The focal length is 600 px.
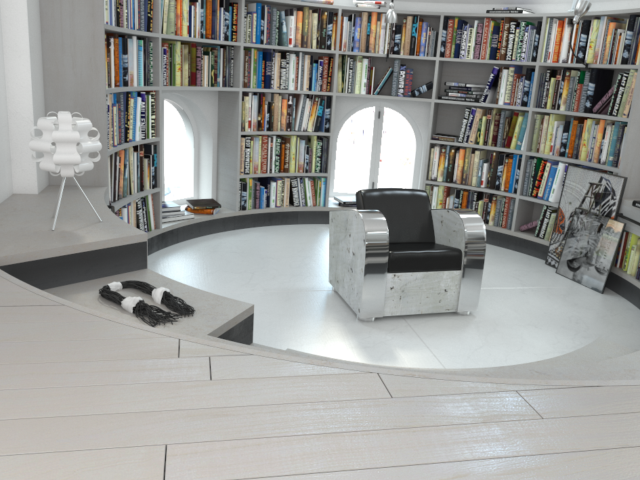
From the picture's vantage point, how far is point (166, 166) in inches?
1013

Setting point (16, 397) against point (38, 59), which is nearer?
point (16, 397)

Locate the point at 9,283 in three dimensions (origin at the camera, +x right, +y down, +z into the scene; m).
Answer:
(-1.08, 0.15, 2.10)

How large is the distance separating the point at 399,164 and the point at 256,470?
31.4 meters

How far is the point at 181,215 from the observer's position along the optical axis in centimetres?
508

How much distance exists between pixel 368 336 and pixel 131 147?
219cm

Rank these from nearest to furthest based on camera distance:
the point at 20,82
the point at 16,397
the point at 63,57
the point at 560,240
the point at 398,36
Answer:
the point at 16,397, the point at 20,82, the point at 63,57, the point at 560,240, the point at 398,36

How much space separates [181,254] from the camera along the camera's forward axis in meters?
4.74

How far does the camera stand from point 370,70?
5.68 m

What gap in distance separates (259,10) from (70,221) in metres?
3.02

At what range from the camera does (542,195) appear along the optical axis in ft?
17.1

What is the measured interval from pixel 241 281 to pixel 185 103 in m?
2.03

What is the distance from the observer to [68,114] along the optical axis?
8.84 ft

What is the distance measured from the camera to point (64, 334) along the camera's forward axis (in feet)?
5.72

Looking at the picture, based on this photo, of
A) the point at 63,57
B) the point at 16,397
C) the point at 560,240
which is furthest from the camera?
the point at 560,240

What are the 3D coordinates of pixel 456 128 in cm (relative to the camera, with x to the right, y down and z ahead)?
(134, -109, 588)

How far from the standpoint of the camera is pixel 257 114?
5430 millimetres

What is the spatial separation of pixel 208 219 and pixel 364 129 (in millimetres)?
26568

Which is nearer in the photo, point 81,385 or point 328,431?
point 328,431

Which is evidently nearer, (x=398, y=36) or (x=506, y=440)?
(x=506, y=440)

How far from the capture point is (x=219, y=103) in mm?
5479

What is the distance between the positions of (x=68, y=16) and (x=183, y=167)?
23447mm

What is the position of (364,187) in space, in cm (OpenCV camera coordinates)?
(237, -280, 3179)
